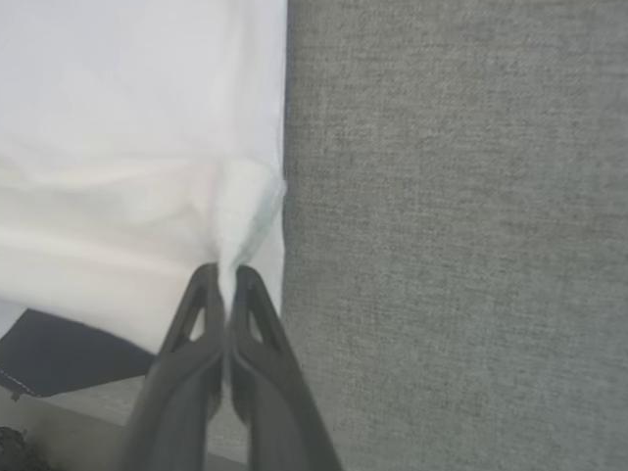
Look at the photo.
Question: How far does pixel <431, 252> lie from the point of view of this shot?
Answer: 139 millimetres

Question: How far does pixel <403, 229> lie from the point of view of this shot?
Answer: 140 millimetres

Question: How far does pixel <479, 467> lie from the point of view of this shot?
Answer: 145 millimetres

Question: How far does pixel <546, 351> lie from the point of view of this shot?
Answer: 136 millimetres

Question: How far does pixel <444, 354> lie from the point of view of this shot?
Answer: 142 millimetres

